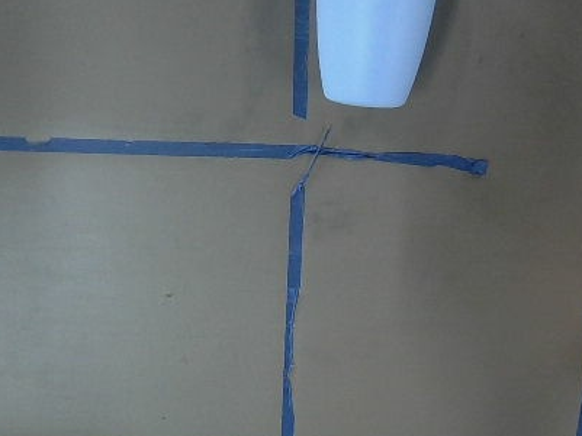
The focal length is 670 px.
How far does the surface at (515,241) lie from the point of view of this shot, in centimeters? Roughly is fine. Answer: ~50 centimeters
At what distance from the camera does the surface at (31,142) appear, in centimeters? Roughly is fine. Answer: ~48 centimeters
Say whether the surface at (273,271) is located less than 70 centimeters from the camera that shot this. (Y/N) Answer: Y
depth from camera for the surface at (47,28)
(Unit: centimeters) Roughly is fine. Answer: ~46 centimeters
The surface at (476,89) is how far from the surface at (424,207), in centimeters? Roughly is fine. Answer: ~9 centimeters
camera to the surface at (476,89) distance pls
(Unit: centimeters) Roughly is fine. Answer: ~48 centimeters
